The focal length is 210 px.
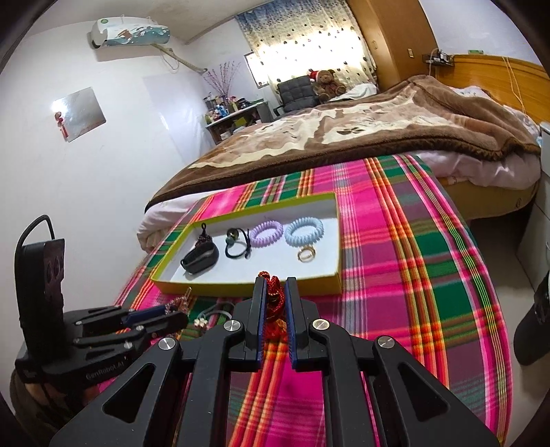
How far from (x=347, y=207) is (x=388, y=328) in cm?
19.7

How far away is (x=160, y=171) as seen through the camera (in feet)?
5.494

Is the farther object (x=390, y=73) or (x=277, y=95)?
(x=277, y=95)

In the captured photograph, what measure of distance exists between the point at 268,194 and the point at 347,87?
237.9 centimetres

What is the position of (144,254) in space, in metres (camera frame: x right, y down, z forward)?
(-1.011, 0.184, 1.430)

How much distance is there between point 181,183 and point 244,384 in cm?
85.4

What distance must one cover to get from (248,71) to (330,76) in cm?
106.4

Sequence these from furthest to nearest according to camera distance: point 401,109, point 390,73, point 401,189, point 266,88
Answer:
1. point 266,88
2. point 390,73
3. point 401,109
4. point 401,189

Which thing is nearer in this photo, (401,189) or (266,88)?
(401,189)

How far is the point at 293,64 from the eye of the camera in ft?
6.596

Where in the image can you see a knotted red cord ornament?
[274, 303]

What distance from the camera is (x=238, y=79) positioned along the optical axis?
2.257 metres

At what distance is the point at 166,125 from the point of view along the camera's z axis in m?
1.741

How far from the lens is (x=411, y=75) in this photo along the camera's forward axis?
3.811ft

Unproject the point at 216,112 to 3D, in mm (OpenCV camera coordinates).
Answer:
(-731, -1518, 2343)

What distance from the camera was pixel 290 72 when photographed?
2089 mm

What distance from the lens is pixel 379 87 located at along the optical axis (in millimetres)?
1871

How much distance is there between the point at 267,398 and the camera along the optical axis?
139 mm
